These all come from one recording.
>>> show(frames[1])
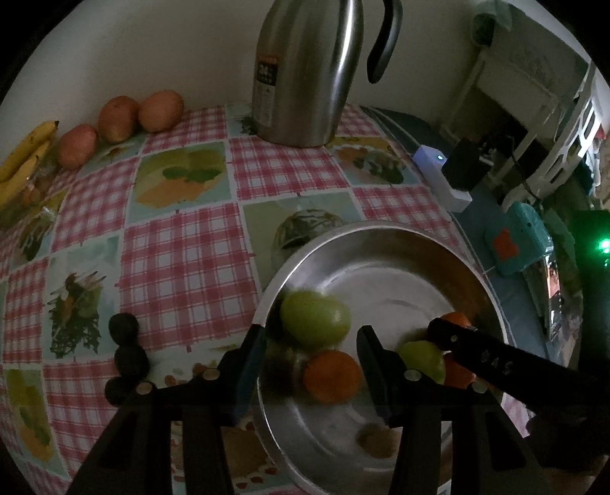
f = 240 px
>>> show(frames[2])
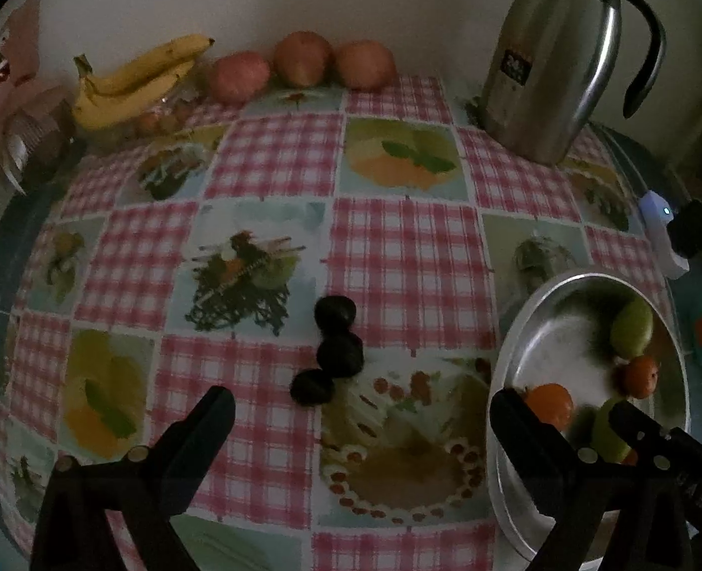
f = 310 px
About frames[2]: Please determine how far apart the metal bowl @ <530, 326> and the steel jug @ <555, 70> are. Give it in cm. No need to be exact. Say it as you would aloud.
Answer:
twenty-four centimetres
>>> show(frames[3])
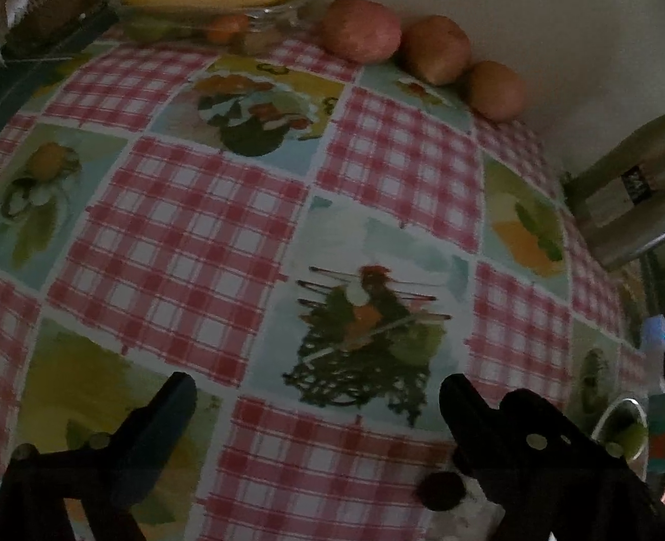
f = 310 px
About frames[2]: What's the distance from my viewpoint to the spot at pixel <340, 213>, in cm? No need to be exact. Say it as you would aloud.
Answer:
twenty-four centimetres
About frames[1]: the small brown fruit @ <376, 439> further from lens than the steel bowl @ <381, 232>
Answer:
no
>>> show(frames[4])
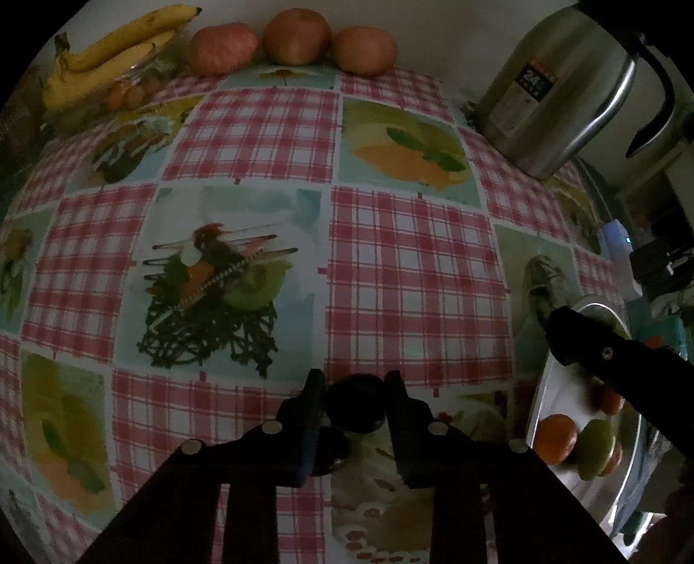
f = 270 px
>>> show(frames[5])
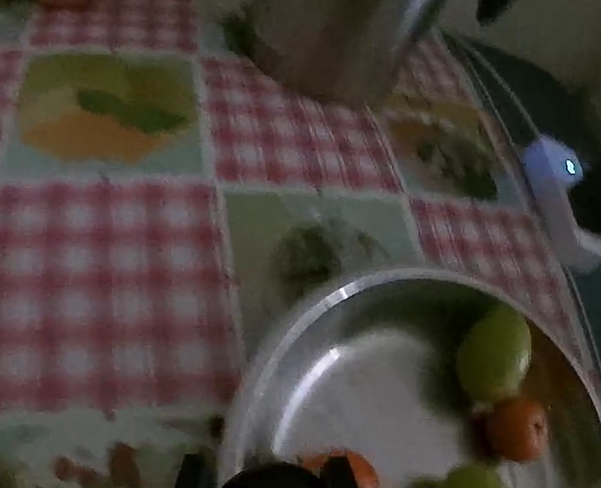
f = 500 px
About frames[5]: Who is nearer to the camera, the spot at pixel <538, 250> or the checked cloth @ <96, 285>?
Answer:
the checked cloth @ <96, 285>
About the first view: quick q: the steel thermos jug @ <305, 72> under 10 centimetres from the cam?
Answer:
no
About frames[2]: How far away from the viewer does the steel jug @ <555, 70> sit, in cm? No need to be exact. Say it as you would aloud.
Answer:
nineteen centimetres
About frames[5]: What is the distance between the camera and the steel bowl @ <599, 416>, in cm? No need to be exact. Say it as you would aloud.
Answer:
twenty-five centimetres
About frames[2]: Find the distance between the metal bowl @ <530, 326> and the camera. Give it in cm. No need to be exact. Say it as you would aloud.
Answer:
eighteen centimetres
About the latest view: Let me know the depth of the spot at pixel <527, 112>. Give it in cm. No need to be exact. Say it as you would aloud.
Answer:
forty-eight centimetres
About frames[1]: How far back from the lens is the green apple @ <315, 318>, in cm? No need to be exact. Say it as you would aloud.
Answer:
thirteen centimetres
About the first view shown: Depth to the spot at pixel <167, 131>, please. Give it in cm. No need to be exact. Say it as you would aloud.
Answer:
twenty-six centimetres
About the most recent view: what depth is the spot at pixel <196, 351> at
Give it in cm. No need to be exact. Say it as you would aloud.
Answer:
twenty-two centimetres
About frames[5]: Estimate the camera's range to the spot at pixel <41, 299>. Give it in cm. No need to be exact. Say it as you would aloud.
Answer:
twenty-one centimetres
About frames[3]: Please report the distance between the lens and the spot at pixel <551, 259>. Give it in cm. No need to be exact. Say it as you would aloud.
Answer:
twenty-four centimetres
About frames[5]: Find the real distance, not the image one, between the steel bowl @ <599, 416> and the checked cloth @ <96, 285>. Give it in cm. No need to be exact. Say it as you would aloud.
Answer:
twenty-nine centimetres
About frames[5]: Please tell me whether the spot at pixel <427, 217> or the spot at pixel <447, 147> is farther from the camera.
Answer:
the spot at pixel <447, 147>
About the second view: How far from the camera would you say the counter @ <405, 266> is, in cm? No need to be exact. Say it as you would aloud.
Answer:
twenty-two centimetres
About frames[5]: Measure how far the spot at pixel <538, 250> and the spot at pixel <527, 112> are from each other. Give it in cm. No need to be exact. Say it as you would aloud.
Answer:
twenty centimetres
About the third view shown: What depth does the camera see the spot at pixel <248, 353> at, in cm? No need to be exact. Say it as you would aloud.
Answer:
fifteen centimetres
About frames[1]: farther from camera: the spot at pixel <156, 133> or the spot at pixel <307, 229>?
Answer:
the spot at pixel <156, 133>
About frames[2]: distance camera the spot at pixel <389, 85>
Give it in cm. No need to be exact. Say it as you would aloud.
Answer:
thirty-four centimetres
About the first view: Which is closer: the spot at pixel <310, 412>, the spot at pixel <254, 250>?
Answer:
the spot at pixel <310, 412>
